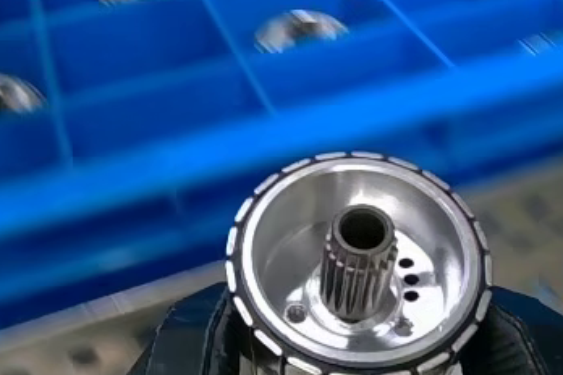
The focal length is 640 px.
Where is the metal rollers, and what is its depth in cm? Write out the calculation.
Pixel: (359, 285)
Endpoints: (239, 318), (487, 254)
Size in pixels = sqrt((487 - 239)^2 + (318 - 254)^2) = 256 px
Real size: about 3.5 cm
Distance from the camera = focal length * real size / size in pixels = 640 * 3.5 / 256 = 8.8 cm
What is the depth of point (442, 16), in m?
0.199
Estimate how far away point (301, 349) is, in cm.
8.1
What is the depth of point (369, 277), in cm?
8.1
